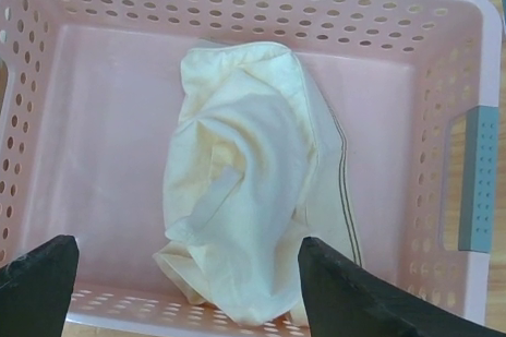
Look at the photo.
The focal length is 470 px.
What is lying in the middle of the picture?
It is a crumpled cream-coloured piece of fabric.

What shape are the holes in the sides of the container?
The holes are small ovals.

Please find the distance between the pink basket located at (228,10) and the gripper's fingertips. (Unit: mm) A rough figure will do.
I estimate 208 mm.

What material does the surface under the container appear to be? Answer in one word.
Wood

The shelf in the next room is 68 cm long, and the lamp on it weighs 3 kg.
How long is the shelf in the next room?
68 cm

